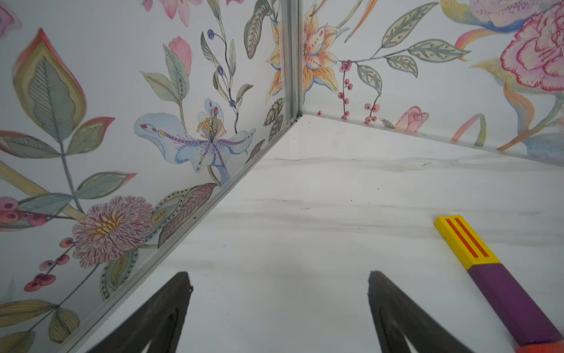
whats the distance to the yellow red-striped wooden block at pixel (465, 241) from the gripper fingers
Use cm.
24.0

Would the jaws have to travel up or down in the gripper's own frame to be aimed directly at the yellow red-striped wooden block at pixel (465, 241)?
down

